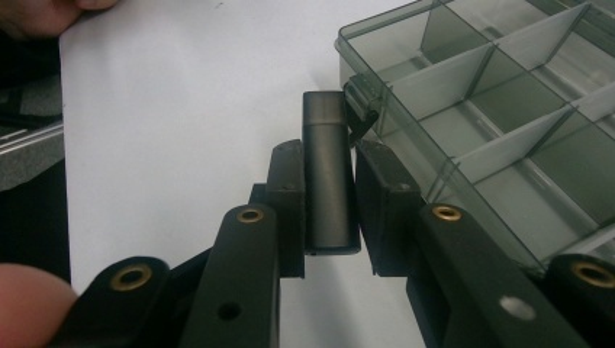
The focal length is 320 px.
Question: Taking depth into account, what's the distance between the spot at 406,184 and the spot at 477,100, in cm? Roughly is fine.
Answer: 14 cm

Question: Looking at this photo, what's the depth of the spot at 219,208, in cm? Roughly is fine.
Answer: 17 cm

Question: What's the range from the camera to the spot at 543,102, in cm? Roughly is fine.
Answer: 15 cm

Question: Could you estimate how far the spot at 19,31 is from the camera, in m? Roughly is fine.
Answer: 0.24 m

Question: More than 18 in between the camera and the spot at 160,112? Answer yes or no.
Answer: no

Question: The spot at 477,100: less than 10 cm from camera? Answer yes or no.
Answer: no

